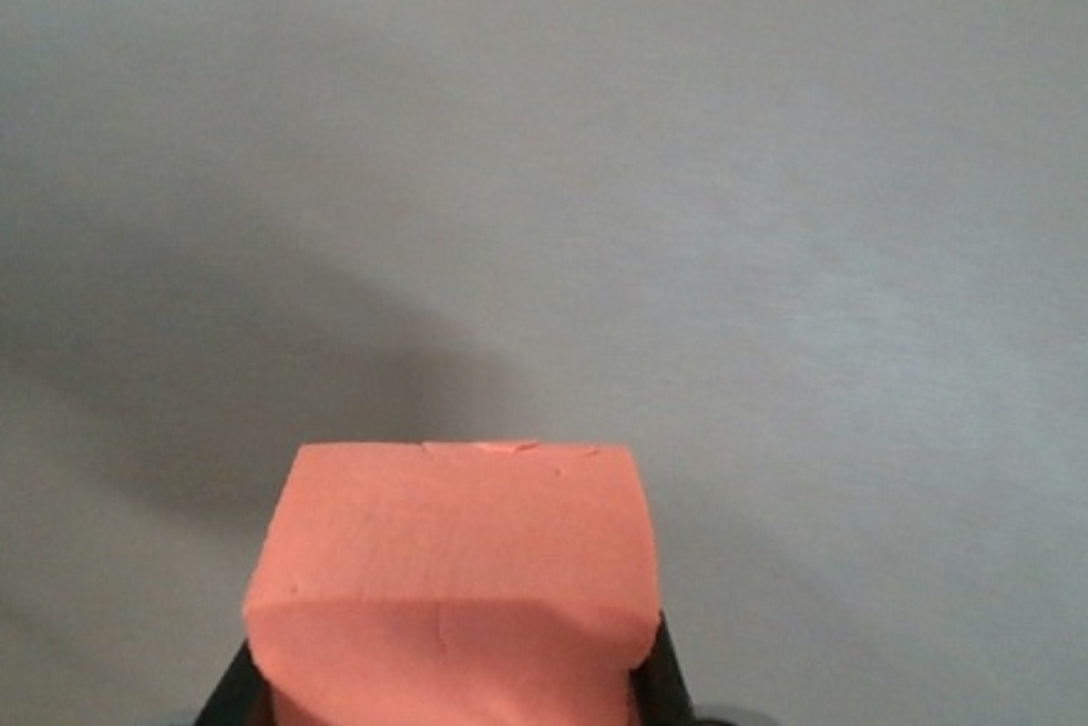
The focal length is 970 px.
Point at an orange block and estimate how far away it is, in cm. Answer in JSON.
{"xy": [450, 612], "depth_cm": 13.8}
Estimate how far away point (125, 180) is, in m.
0.234
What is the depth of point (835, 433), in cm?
25.2
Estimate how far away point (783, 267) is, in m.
0.245
